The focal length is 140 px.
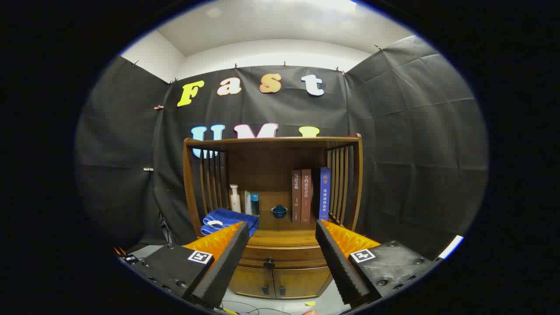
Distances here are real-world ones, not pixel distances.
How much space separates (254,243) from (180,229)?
3.983 ft

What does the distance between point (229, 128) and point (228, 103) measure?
0.26 metres

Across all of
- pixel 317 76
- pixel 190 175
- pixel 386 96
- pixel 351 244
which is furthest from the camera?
pixel 317 76

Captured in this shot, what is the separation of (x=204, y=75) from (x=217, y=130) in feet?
2.62

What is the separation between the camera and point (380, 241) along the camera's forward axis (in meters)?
0.70

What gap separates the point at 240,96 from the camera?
105.3 centimetres

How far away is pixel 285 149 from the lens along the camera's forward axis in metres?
0.72

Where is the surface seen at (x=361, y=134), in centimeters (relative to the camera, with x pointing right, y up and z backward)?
(63.2, 26.9, -102.5)

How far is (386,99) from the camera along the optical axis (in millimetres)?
728

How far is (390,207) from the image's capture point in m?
0.70

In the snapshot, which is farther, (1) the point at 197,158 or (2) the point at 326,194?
(1) the point at 197,158

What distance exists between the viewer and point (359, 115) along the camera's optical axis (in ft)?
3.33

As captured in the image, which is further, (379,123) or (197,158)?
(197,158)

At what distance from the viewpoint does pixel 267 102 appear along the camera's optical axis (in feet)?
3.48

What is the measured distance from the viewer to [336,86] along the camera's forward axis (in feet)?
3.63

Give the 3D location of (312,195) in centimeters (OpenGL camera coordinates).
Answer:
(13.5, -17.5, -65.1)

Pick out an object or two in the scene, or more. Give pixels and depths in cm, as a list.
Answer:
- countertop (280, 236): 45.1 cm
- brown wooden cabinet (274, 192): 72.2 cm

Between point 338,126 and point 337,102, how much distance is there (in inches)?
10.59
